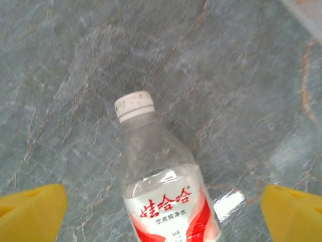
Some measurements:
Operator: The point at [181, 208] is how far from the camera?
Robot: 13.1 centimeters.
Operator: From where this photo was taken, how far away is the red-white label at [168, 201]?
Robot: 13.1 centimeters.
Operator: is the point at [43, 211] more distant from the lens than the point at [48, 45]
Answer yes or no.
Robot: No.
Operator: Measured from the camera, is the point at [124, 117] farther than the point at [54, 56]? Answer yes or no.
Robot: No.
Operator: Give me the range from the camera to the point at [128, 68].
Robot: 20.0 centimeters.
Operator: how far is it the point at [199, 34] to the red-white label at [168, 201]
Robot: 16.2 centimeters.
